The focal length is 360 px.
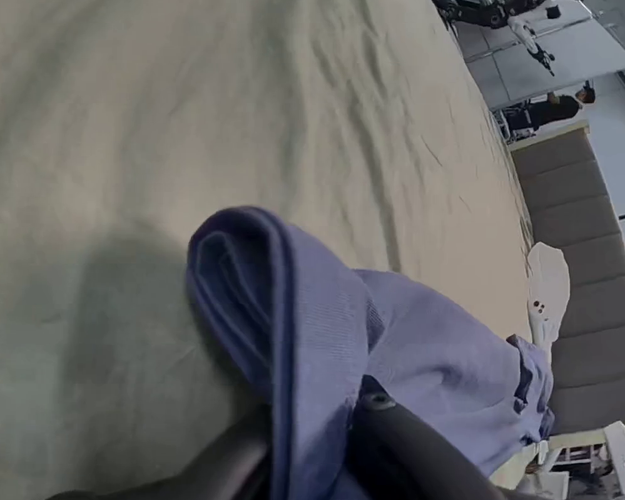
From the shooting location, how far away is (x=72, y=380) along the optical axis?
81 millimetres

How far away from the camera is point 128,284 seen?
10.1 centimetres

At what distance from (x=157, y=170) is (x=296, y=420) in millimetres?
92

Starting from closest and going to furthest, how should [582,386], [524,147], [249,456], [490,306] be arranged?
[249,456]
[490,306]
[582,386]
[524,147]

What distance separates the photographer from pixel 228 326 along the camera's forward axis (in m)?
0.11

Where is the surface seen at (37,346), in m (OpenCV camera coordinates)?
(-0.074, 0.027, 0.076)

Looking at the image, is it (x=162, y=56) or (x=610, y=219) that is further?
(x=610, y=219)

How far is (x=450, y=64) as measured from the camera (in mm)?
700

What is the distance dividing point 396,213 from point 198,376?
0.20m

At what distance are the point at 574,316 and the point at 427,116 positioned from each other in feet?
3.11

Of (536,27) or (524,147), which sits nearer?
(524,147)

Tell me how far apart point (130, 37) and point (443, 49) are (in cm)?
81.5

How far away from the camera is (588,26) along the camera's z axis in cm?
223.0

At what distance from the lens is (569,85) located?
220.7 cm

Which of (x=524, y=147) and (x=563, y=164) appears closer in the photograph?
(x=563, y=164)

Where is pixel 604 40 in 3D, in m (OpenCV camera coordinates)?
(2.602, -1.839, 2.053)

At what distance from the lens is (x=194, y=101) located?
13.2cm

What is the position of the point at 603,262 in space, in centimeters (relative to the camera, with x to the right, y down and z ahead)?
(95.1, 6.0, 90.7)

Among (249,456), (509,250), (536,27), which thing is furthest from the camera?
(536,27)

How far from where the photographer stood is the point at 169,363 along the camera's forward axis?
106 mm

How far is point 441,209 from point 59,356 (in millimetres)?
358

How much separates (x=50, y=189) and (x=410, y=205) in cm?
26.1

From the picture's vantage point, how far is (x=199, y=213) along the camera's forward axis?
127mm
